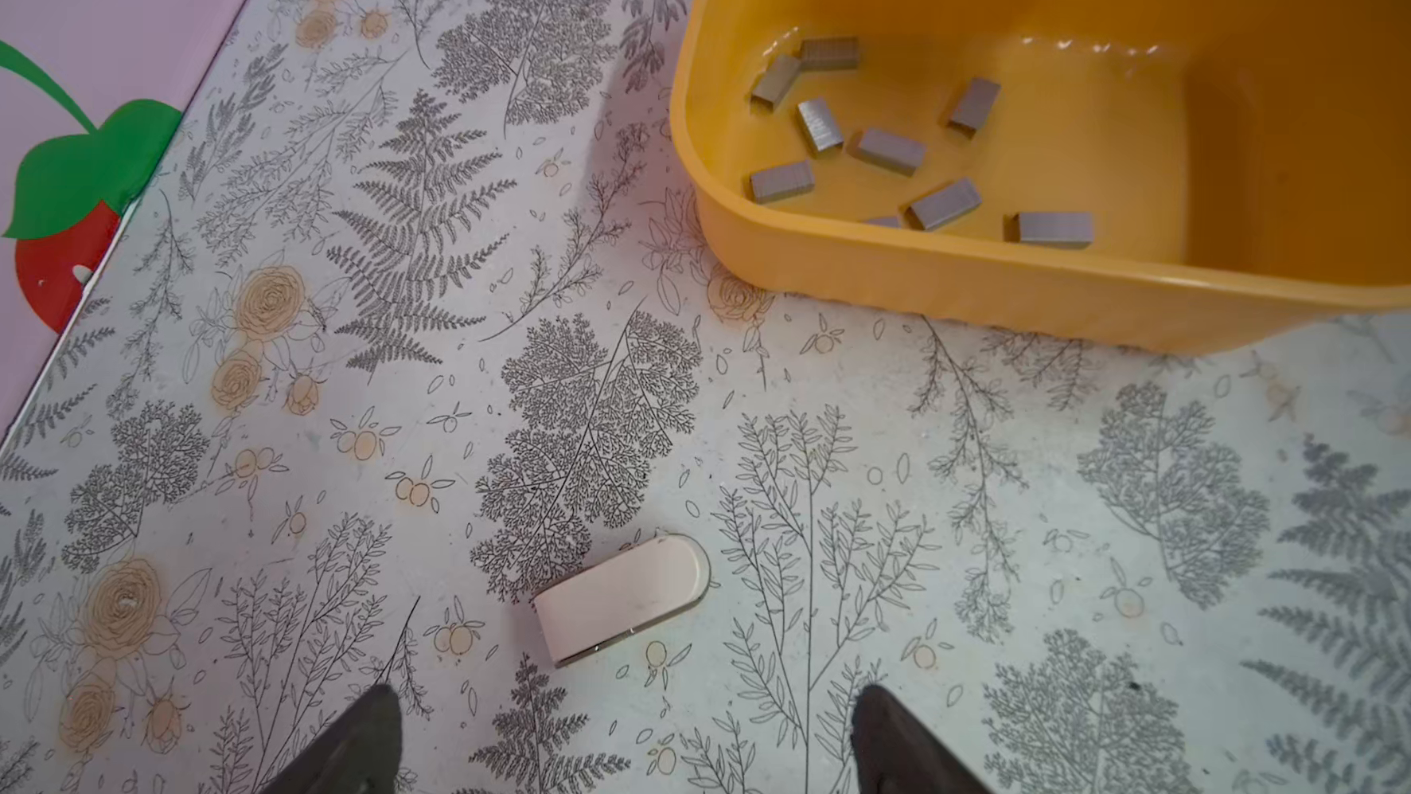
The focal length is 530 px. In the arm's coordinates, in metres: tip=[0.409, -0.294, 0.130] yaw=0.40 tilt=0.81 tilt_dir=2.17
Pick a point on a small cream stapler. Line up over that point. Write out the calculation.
Small cream stapler: at (622, 596)
Spot straight below the gripper: (687, 651)
Offset right in the image ≈ -0.017 m
Offset up in the image ≈ 0.019 m
Image right, in the arm's axes = (cos(yaw), sin(yaw)) = (cos(0.40), sin(0.40)) = (0.921, 0.389)
Image up, in the arm's axes = (-sin(yaw), cos(yaw)) = (-0.389, 0.921)
Move = offset right · image right + offset up · image up = -0.017 · (0.921, 0.389) + 0.019 · (-0.389, 0.921) = (-0.023, 0.011) m
New position = tip + move = (0.409, -0.294) + (-0.023, 0.011) = (0.386, -0.283) m
Distance to move = √((-0.023)² + 0.011²) = 0.025 m
Lined up to begin with (within 0.02 m)? 0.025 ≥ 0.02, so no
